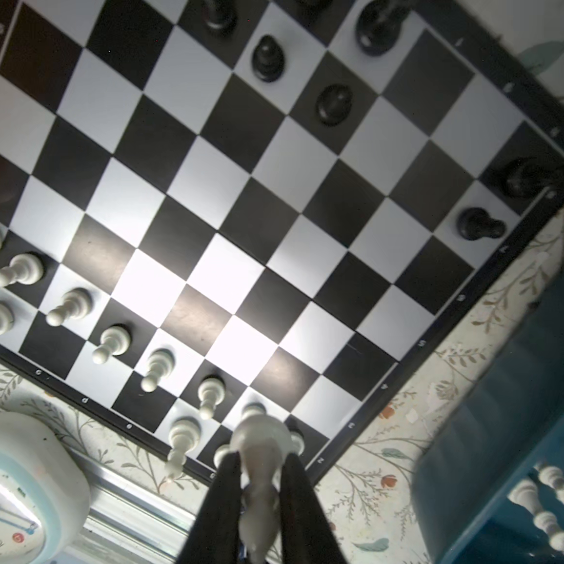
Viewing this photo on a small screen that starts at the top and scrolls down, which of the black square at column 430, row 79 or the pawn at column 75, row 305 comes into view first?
the black square
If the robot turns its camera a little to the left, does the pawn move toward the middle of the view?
yes
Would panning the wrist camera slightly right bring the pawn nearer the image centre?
no
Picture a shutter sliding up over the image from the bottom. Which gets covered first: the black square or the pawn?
the pawn
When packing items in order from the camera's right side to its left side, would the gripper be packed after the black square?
yes
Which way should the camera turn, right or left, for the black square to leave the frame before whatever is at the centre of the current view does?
left
